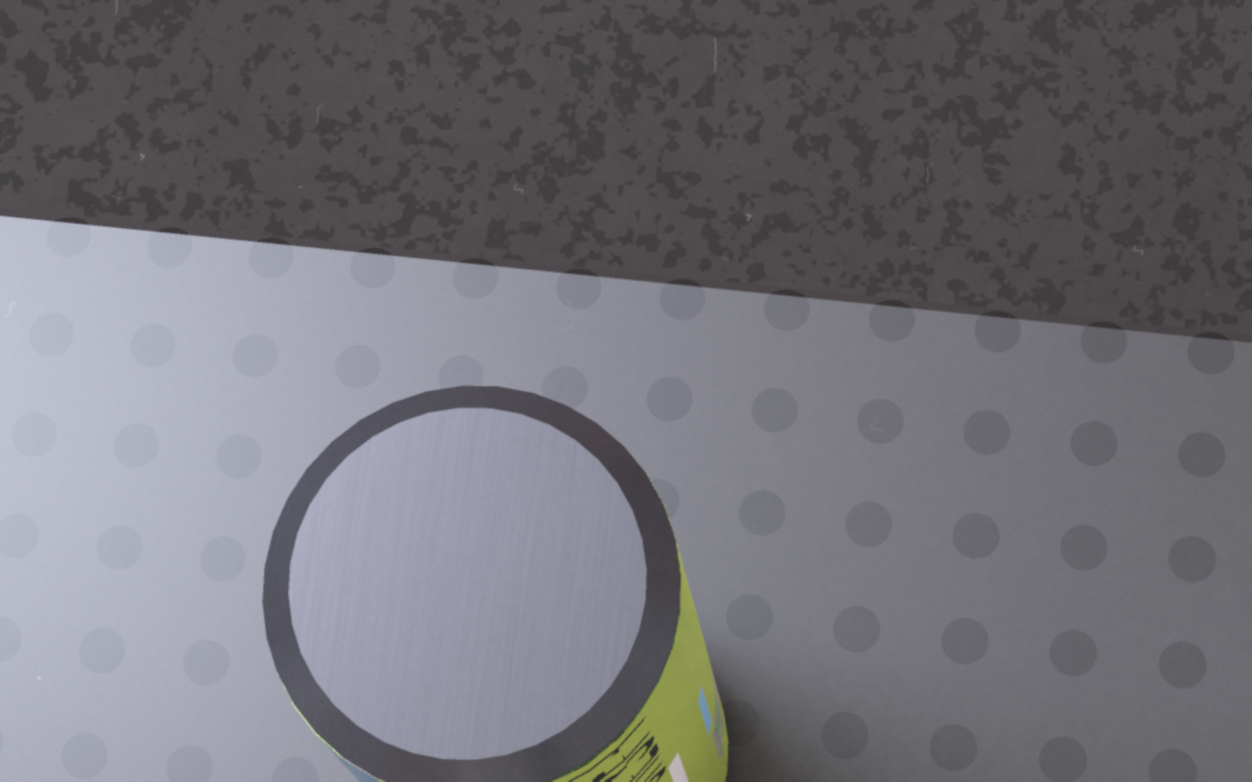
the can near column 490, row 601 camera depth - 18 inches
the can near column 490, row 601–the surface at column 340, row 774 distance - 5 inches
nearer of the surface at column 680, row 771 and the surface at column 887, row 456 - The surface at column 680, row 771
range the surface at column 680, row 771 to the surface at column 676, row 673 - 2 inches
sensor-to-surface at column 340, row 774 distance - 23 inches
